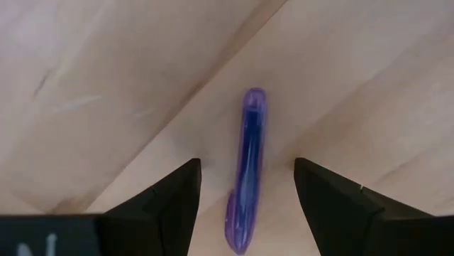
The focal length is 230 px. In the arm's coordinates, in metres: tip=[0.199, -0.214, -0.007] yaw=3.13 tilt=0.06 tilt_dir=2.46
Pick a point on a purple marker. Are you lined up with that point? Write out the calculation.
Purple marker: pixel (245, 167)
Going straight down, the gripper lands at: (250, 169)
Gap right in the image ≈ -0.002 m
Gap up in the image ≈ 0.001 m
Image right, in the arm's axes = (cos(yaw), sin(yaw)) = (cos(3.13), sin(3.13)) = (-1.000, 0.012)
Image up, in the arm's axes = (-sin(yaw), cos(yaw)) = (-0.012, -1.000)
Move = gap right × image right + gap up × image up = -0.002 × (-1.000, 0.012) + 0.001 × (-0.012, -1.000) = (0.002, -0.001) m
Target = tip + move = (0.199, -0.214) + (0.002, -0.001) = (0.201, -0.215) m
Length of the move = √(0.002² + (-0.001)²) = 0.002 m
Lined up (within 0.02 m)? 0.002 < 0.02, so yes
